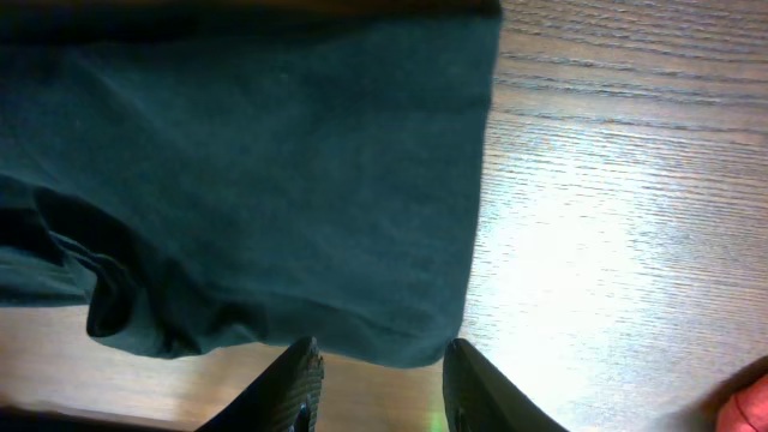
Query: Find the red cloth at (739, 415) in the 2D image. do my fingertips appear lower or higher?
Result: Higher
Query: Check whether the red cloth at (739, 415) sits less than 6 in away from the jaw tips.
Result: No
